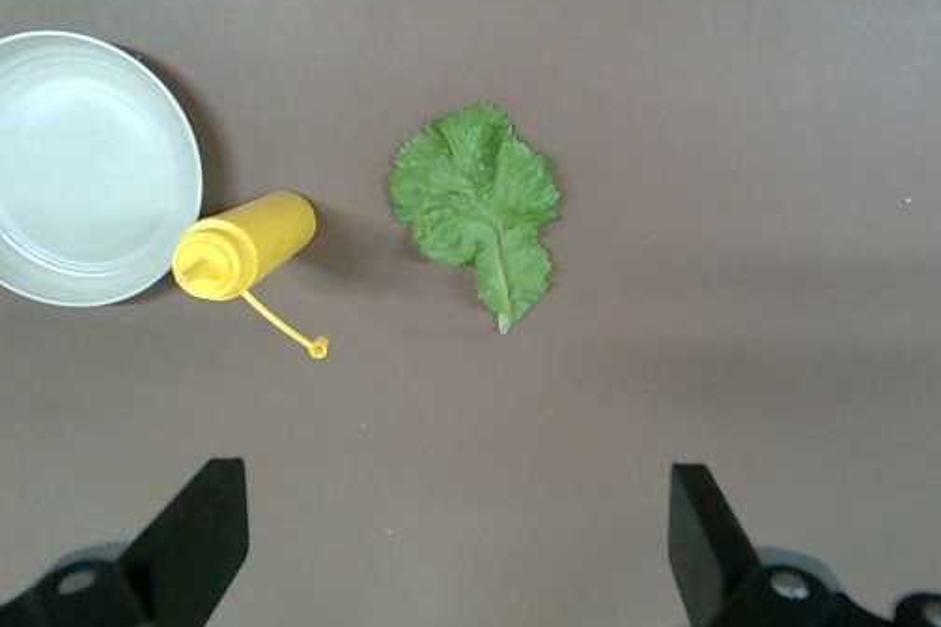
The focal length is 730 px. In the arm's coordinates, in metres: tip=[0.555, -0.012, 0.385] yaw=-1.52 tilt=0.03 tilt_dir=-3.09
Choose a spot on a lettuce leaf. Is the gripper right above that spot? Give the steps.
Lettuce leaf: pixel (473, 191)
Where the gripper would land: (492, 224)
Offset right in the image ≈ -0.014 m
Offset up in the image ≈ 0.025 m
Image right, in the arm's axes = (cos(yaw), sin(yaw)) = (cos(-1.52), sin(-1.52)) = (0.051, -0.999)
Image up, in the arm's axes = (-sin(yaw), cos(yaw)) = (0.999, 0.051)
Move = offset right · image right + offset up · image up = -0.014 · (0.051, -0.999) + 0.025 · (0.999, 0.051) = (0.024, 0.015) m
New position = tip + move = (0.555, -0.012) + (0.024, 0.015) = (0.579, 0.003) m
Length of the move = √(0.024² + 0.015²) = 0.028 m
Lined up (within 0.02 m)? 0.028 ≥ 0.02, so no
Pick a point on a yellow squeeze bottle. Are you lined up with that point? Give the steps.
Yellow squeeze bottle: pixel (236, 247)
Where the gripper would land: (492, 224)
Offset right in the image ≈ -0.141 m
Offset up in the image ≈ 0.010 m, after correcting for the viewing angle (in raw pixels, the point is below the landing spot)
Image right, in the arm's axes = (cos(yaw), sin(yaw)) = (cos(-1.52), sin(-1.52)) = (0.051, -0.999)
Image up, in the arm's axes = (-sin(yaw), cos(yaw)) = (0.999, 0.051)
Move = offset right · image right + offset up · image up = -0.141 · (0.051, -0.999) + 0.010 · (0.999, 0.051) = (0.003, 0.141) m
New position = tip + move = (0.555, -0.012) + (0.003, 0.141) = (0.558, 0.129) m
Length of the move = √(0.003² + 0.141²) = 0.141 m
Lined up (within 0.02 m)? 0.141 ≥ 0.02, so no
